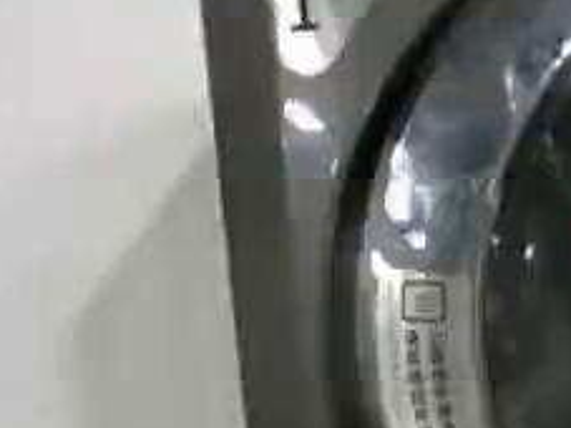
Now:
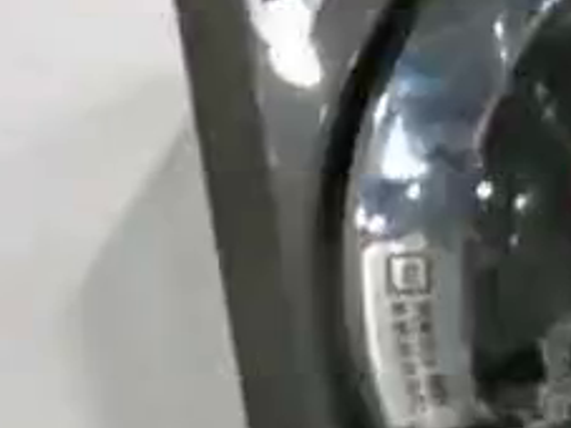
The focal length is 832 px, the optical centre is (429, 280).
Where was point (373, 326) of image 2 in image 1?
[384, 351]
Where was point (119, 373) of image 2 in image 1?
[112, 404]
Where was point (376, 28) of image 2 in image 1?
[400, 65]
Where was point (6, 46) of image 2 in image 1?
[24, 75]
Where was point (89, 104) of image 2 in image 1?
[101, 135]
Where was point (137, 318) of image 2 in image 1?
[134, 349]
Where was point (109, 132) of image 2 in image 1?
[119, 163]
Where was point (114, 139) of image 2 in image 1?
[124, 171]
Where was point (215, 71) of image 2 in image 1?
[240, 97]
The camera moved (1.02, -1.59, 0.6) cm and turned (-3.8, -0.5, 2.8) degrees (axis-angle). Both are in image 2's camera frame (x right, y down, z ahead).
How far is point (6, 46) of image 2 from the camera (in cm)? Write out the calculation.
Match in image 1: (24, 75)
Lens distortion: small
With the camera's turn undone = (24, 75) rotated by (3.8, 0.5, -2.8) degrees = (15, 37)
Parallax in x = 15 - 6 = 9 px, too small to triangulate
Depth by eye ≈ 128.5 cm
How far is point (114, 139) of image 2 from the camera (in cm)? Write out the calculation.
Match in image 1: (124, 171)
Lens distortion: small
With the camera's turn undone = (124, 171) rotated by (3.8, 0.5, -2.8) degrees = (123, 130)
Parallax in x = 123 - 114 = 9 px, too small to triangulate
Depth by eye ≈ 130.0 cm
